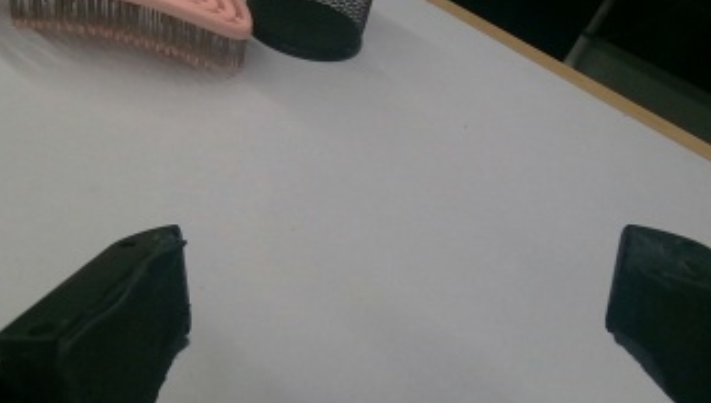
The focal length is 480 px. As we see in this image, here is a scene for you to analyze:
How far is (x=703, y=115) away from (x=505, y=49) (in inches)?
55.84

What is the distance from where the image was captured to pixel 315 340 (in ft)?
0.548

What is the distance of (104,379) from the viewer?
0.208 ft

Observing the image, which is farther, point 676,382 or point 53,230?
point 53,230

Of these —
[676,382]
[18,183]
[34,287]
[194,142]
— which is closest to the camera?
[676,382]

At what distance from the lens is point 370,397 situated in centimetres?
15.8

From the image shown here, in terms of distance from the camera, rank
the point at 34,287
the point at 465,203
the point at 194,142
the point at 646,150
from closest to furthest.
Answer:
the point at 34,287
the point at 194,142
the point at 465,203
the point at 646,150

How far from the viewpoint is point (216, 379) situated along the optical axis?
148mm

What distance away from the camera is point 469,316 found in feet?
0.634

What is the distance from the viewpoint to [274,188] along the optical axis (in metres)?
0.217

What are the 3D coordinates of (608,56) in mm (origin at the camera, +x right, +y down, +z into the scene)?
(818, -469, 1546)

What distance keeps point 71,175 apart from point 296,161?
0.311 feet

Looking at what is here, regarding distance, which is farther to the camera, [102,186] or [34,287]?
[102,186]

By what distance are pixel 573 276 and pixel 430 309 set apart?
84 mm

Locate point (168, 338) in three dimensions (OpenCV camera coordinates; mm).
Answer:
(-31, 23, 80)

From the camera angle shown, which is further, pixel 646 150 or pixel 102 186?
pixel 646 150

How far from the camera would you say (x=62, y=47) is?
0.248 m

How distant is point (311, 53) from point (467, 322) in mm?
198

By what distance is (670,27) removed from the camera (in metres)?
1.450

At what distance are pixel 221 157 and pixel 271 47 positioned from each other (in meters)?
0.116

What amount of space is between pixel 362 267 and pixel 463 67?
23.0 centimetres

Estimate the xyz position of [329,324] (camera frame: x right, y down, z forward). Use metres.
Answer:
(-0.010, 0.045, 0.173)

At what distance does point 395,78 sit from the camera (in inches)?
12.77
